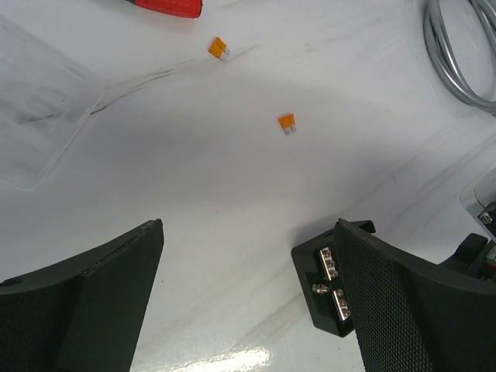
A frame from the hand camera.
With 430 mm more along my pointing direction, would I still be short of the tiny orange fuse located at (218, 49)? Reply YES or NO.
NO

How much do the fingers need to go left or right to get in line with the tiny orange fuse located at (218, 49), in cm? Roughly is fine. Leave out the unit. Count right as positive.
-2

